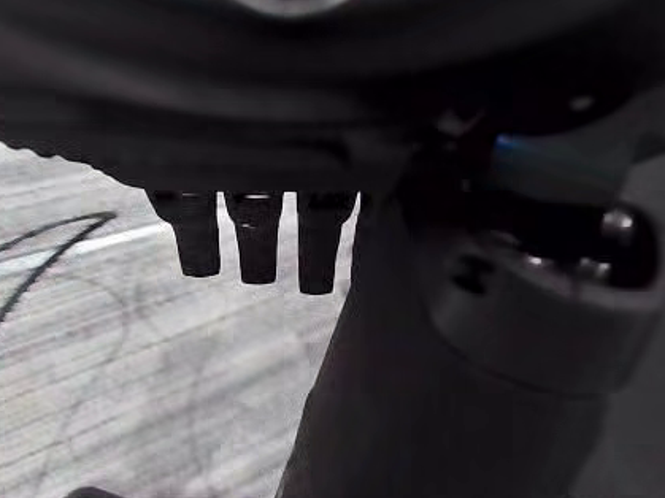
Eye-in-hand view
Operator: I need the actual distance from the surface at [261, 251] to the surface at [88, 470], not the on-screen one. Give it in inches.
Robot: 18.2
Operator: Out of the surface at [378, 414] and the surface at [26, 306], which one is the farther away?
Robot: surface at [26, 306]
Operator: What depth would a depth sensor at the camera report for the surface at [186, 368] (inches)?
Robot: 22.0
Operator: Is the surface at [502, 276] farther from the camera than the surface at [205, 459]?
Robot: no
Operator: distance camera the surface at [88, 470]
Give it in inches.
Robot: 19.1
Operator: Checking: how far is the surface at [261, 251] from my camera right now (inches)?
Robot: 6.6
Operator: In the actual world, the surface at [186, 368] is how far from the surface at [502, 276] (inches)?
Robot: 22.2
